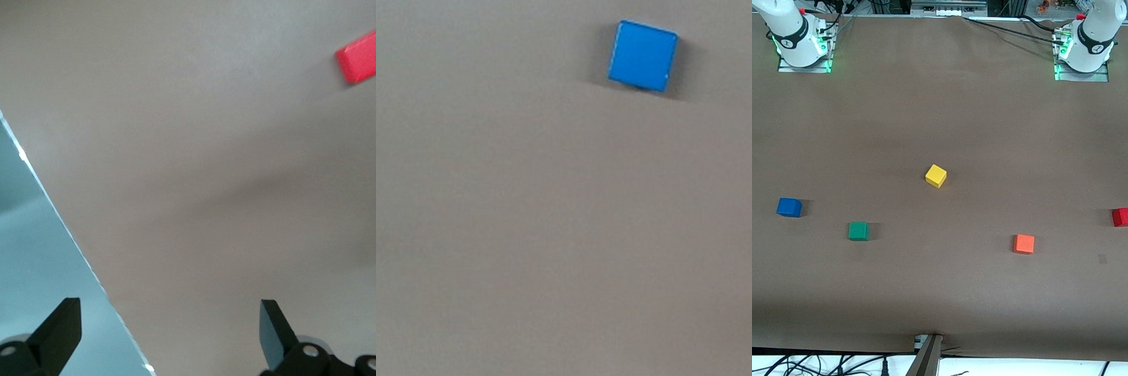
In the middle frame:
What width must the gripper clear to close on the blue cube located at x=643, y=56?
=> Around 5.3 cm across.
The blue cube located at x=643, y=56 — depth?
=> About 51.1 cm.
